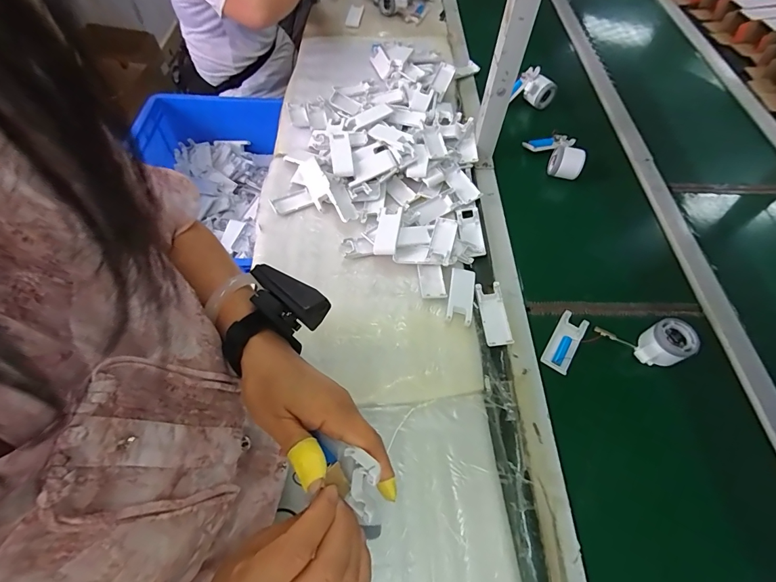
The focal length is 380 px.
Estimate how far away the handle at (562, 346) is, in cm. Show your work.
Endpoints: (586, 320), (559, 373)
Real span: about 9.2 cm
Span in the image = sqrt((586 - 559)^2 + (373 - 320)^2) = 59 px
Depth = focal length * real span / span in the image = 380 * 9.2 / 59 = 59.3 cm
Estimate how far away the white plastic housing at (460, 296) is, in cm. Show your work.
Endpoints: (471, 270), (465, 325)
Real span: about 8.7 cm
Span in the image = sqrt((471 - 465)^2 + (325 - 270)^2) = 55 px
Depth = focal length * real span / span in the image = 380 * 8.7 / 55 = 60.1 cm
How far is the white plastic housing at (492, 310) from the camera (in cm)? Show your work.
Endpoints: (480, 284), (495, 346)
Real span: about 10.2 cm
Span in the image = sqrt((495 - 480)^2 + (346 - 284)^2) = 64 px
Depth = focal length * real span / span in the image = 380 * 10.2 / 64 = 60.6 cm
